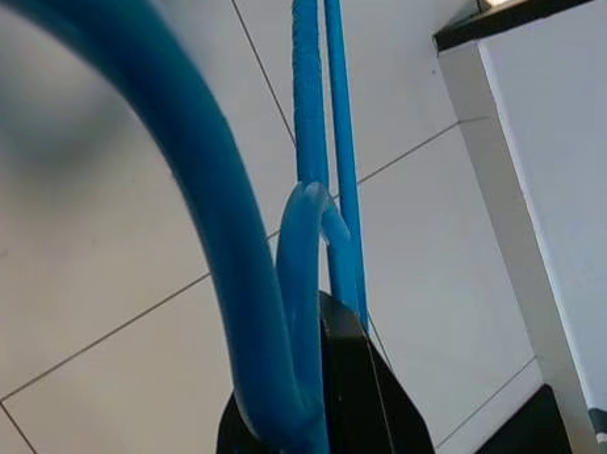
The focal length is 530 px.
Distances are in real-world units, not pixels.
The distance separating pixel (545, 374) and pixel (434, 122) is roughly 60 centimeters.
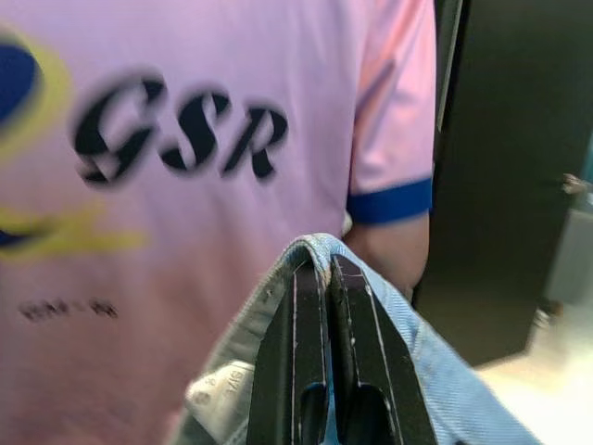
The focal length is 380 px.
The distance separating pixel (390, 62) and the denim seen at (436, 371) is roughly 21 centimeters.
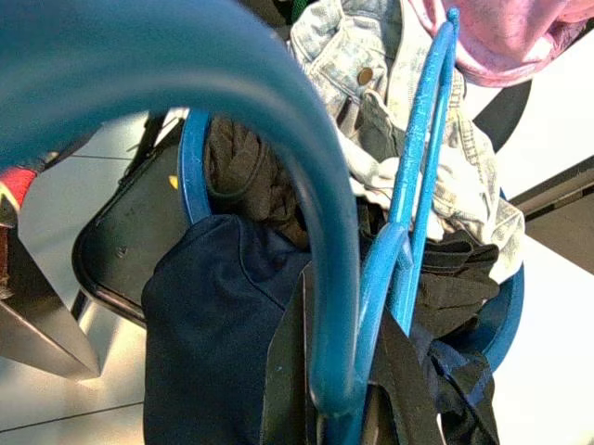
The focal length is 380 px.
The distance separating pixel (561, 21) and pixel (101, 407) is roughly 90 centimeters.
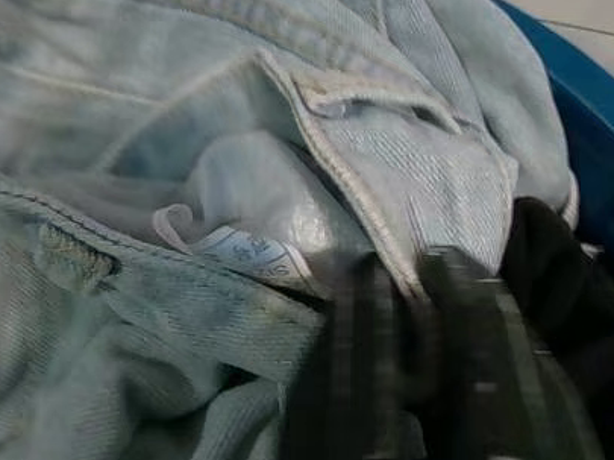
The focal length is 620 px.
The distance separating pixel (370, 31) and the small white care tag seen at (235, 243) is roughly 6 centimeters.
